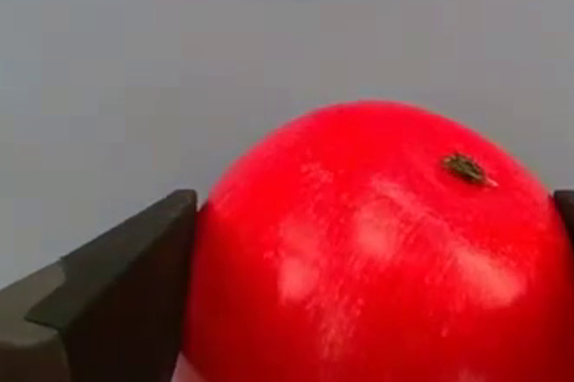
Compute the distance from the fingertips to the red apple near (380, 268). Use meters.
The distance from the fingertips to the red apple near (380, 268) is 0.031 m.
